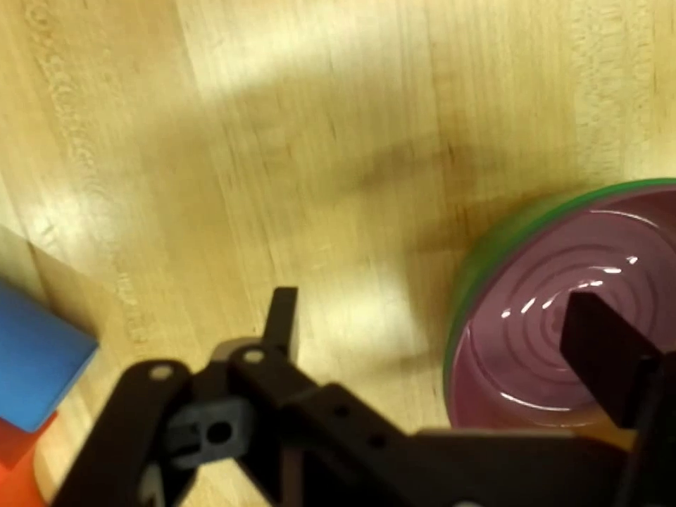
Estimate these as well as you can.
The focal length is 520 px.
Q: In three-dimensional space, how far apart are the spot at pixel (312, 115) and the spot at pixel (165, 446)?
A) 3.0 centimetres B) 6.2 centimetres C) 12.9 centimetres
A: C)
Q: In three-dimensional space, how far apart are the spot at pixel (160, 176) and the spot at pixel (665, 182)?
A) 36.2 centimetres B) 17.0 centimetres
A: B)
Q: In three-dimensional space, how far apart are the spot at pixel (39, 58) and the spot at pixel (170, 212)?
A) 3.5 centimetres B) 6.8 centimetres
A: B)
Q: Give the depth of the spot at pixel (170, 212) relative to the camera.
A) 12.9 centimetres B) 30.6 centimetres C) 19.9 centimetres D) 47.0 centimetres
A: C)
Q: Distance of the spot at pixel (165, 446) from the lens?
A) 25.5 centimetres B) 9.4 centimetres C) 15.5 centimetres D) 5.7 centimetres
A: B)
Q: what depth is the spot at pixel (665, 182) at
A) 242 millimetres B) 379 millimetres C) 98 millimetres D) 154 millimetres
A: D)
